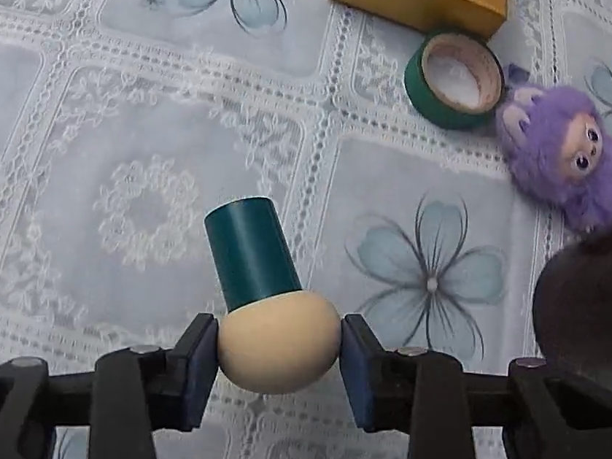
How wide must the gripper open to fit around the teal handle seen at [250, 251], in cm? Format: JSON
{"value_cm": 2.2}
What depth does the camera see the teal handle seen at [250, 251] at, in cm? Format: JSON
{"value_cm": 15.2}
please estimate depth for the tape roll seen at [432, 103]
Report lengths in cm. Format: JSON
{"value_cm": 24.4}
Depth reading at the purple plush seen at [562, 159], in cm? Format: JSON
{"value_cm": 22.5}
